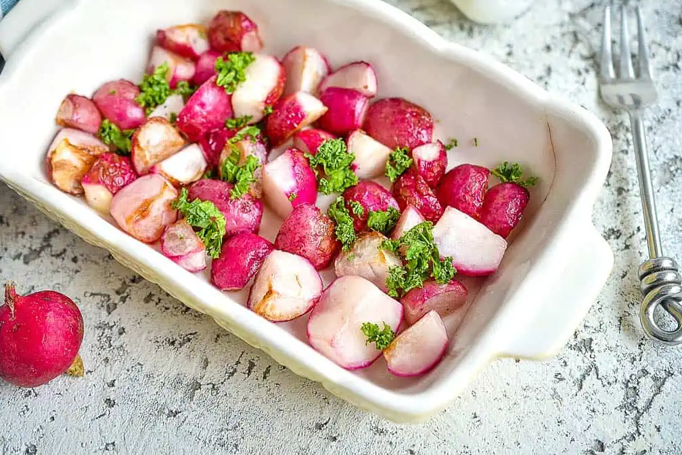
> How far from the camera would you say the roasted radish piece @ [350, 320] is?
The distance between the lens and the roasted radish piece @ [350, 320] is 440mm.
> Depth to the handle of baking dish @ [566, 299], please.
The camera sees the handle of baking dish @ [566, 299] at a depth of 424mm.
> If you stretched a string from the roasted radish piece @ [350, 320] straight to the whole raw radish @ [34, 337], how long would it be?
The whole raw radish @ [34, 337] lies at a distance from the roasted radish piece @ [350, 320] of about 119mm.
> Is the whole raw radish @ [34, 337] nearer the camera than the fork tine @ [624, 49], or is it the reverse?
Comparing how far the whole raw radish @ [34, 337] and the fork tine @ [624, 49] are from the camera, the nearer is the whole raw radish.
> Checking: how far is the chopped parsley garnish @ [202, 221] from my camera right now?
The distance between the lens and the chopped parsley garnish @ [202, 221] is 466mm.
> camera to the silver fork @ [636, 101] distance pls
From the lens, the silver fork @ [636, 101] is about 514mm away.
